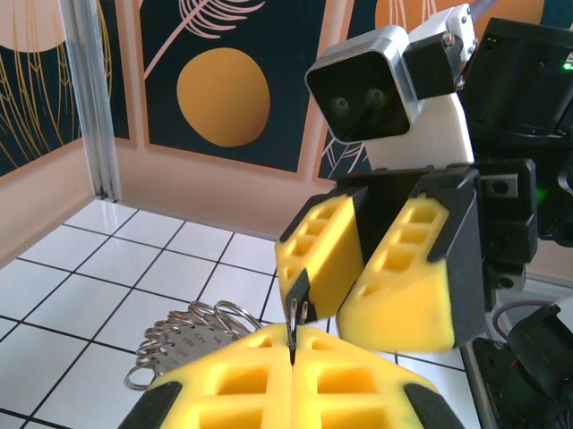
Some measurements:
the point at (164,54) camera distance (centimeters) ... 62
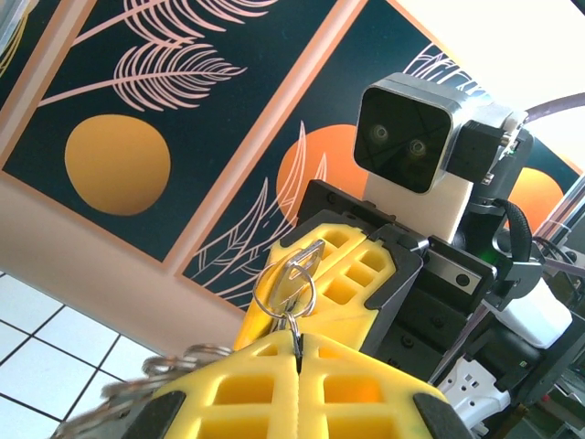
the point at (368,71) camera distance (centimeters) ... 63
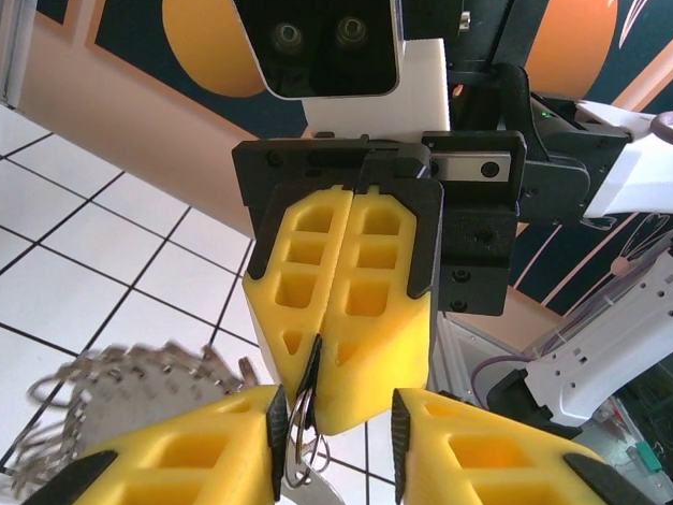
the point at (216,458) camera distance (centimeters) ... 7
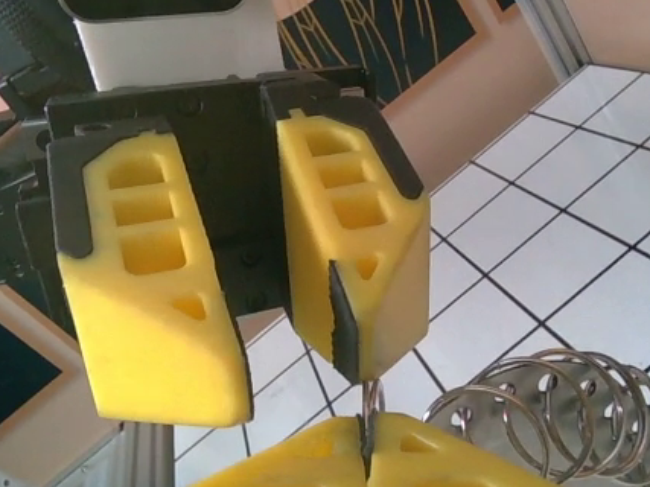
the point at (96,451) camera distance (centimeters) ... 83
